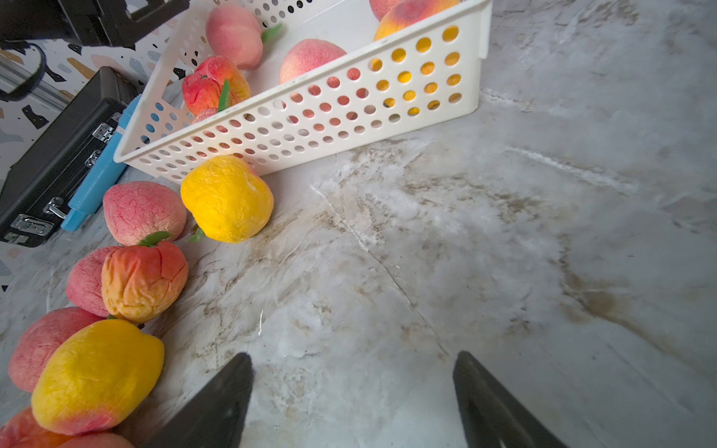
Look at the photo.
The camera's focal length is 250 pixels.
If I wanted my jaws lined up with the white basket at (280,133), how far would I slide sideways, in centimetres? 6.2 left
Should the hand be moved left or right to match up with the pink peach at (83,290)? left
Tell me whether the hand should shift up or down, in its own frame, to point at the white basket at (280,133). up
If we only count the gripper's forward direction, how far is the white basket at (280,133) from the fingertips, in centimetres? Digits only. 15.5
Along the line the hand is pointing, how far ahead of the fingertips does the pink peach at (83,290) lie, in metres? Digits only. 0.112
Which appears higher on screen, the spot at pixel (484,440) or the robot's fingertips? the robot's fingertips
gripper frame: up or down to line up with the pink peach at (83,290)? down
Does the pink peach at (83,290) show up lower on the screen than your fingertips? no
